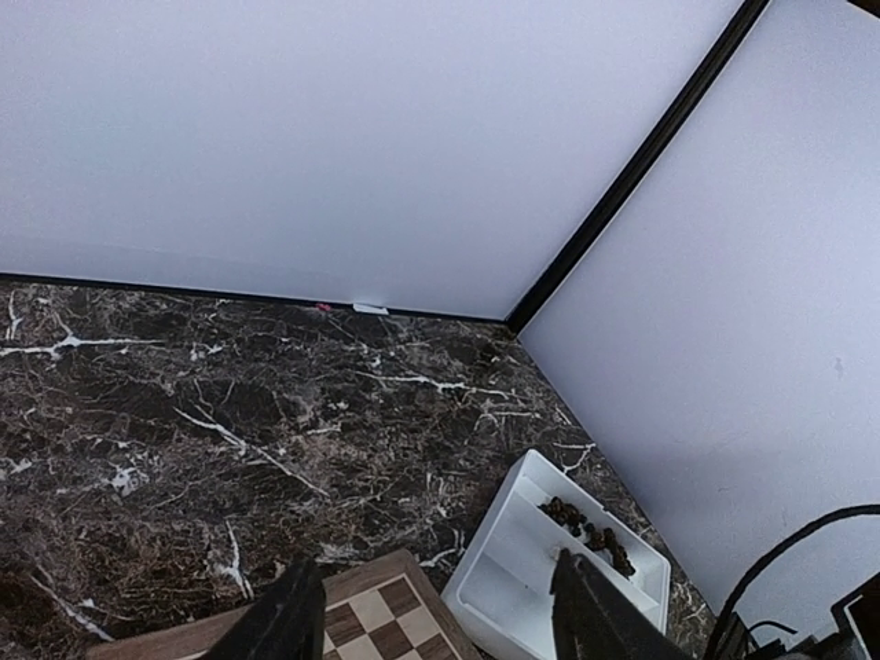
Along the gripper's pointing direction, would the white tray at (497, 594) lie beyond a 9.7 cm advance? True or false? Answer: True
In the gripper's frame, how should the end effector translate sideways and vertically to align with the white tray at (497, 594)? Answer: 67 mm to the right, then 333 mm down
